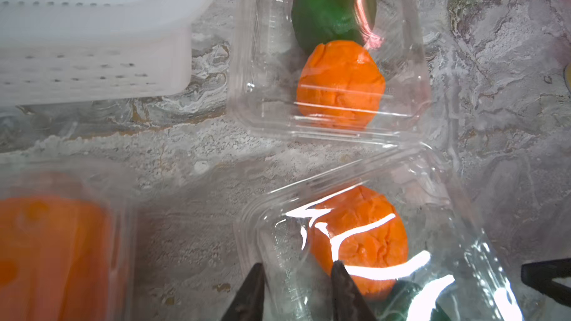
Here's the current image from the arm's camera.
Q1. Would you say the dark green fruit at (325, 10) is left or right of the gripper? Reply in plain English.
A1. The side of the gripper that the dark green fruit at (325, 10) is on is the right.

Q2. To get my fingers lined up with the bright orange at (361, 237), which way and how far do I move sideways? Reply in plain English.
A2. The sideways correction needed to align the end effector with the bright orange at (361, 237) is 3.9 centimetres to the right.

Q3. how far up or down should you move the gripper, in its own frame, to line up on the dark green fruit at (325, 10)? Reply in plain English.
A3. In the wrist camera image, the vertical offset of the dark green fruit at (325, 10) from the gripper's pointing line is 10.6 centimetres up.

